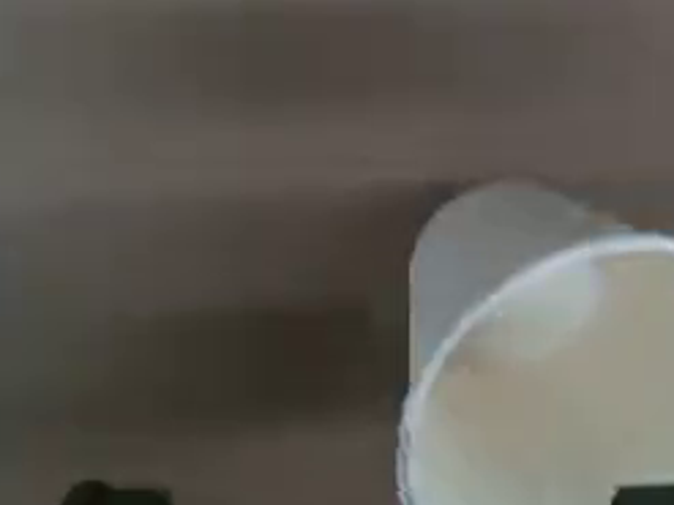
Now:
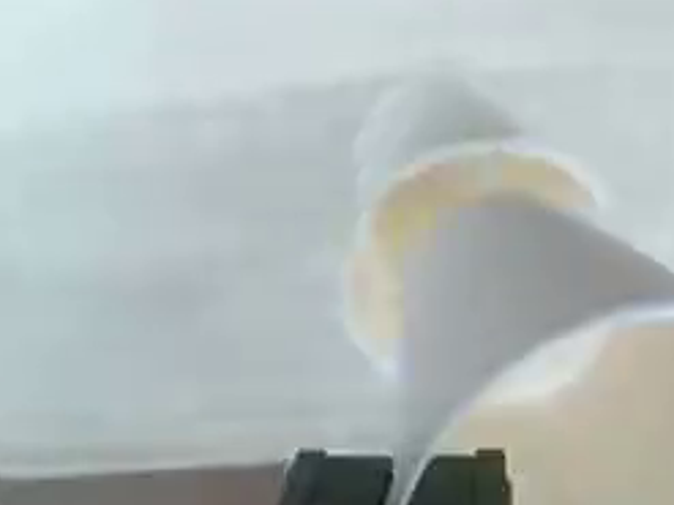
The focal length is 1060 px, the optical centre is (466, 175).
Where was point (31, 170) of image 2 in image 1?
out of view
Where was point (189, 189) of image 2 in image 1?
out of view
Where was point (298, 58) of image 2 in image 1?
out of view
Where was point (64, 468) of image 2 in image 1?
out of view
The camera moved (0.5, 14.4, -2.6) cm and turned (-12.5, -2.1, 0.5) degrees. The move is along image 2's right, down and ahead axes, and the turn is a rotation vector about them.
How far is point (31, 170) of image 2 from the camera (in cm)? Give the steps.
Same point in image 1: out of view, so can't triangulate
Estimated depth ≈ 36.0 cm
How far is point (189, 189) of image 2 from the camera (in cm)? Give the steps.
Same point in image 1: out of view, so can't triangulate
Estimated depth ≈ 37.0 cm
